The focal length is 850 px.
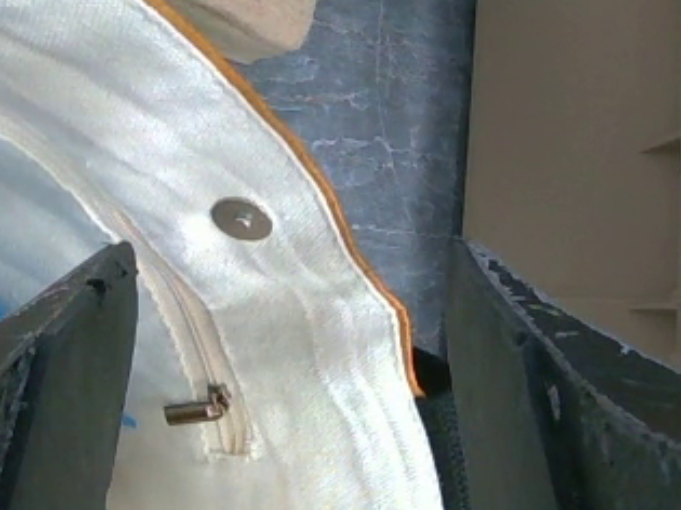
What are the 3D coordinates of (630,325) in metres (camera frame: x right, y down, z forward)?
(0.108, 0.026, 0.328)

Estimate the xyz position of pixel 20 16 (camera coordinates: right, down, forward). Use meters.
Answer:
(-0.052, -0.038, 0.130)

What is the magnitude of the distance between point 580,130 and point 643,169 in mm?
42

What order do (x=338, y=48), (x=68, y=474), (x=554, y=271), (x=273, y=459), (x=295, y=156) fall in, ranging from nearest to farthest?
1. (x=68, y=474)
2. (x=295, y=156)
3. (x=273, y=459)
4. (x=554, y=271)
5. (x=338, y=48)

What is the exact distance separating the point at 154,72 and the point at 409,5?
316 millimetres

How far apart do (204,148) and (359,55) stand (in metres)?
0.268

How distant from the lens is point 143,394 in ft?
0.805

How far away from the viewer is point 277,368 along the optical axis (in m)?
0.222

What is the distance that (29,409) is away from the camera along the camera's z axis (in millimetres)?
90

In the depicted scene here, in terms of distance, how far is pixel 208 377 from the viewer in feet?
0.771

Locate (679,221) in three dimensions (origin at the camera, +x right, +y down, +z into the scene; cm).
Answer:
(12.4, -1.3, 31.5)

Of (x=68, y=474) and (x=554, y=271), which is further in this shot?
(x=554, y=271)

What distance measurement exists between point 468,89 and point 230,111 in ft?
1.061

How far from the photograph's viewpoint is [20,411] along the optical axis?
88mm

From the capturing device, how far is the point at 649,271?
1.070ft

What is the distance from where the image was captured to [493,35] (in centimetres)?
43.2

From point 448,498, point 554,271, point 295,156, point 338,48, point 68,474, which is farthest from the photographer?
point 338,48

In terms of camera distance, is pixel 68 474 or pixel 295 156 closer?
pixel 68 474

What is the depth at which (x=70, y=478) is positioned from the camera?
0.351 ft

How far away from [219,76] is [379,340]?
0.082m

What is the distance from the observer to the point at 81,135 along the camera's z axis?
0.168 metres

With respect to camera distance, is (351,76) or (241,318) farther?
(351,76)

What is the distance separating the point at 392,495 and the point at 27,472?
140 millimetres
